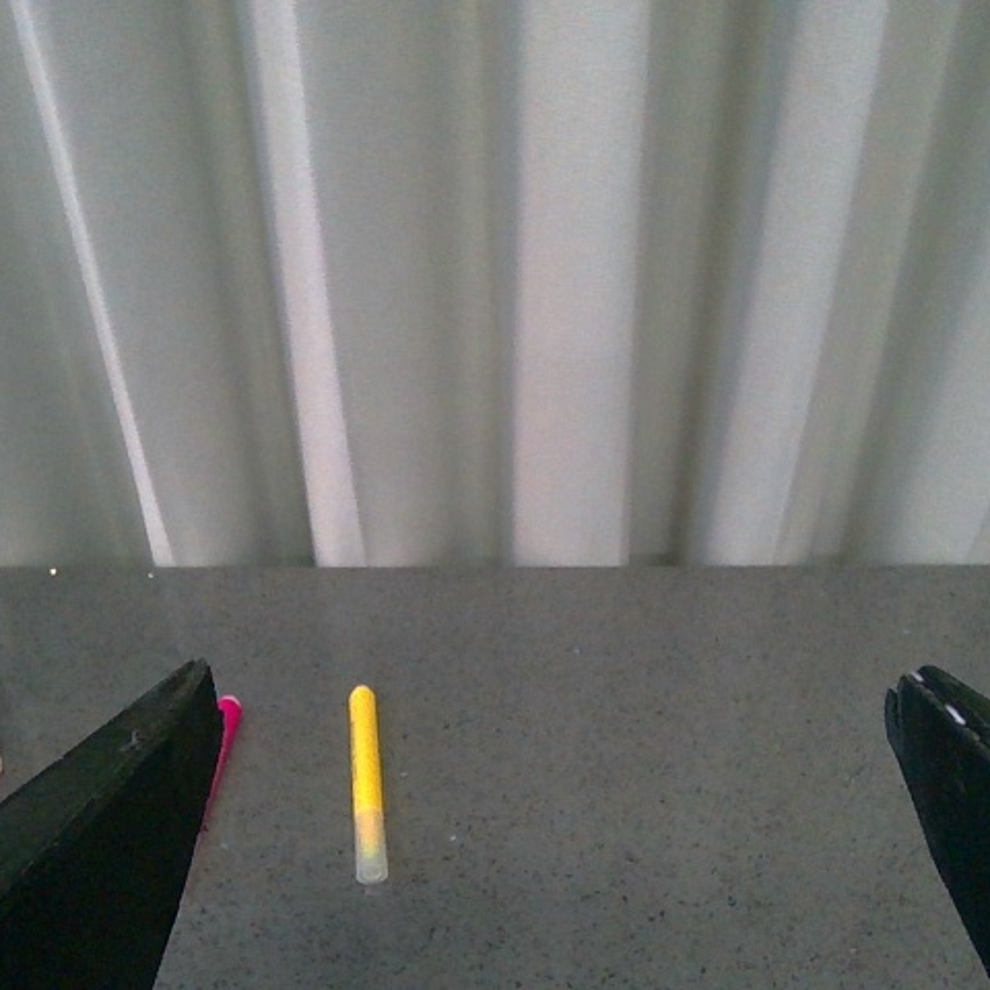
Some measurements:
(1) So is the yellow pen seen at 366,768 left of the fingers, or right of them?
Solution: left
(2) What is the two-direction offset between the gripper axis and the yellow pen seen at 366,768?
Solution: 2.7 in to the left and 11.2 in down
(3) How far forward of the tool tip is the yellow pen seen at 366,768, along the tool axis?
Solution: 9.7 in
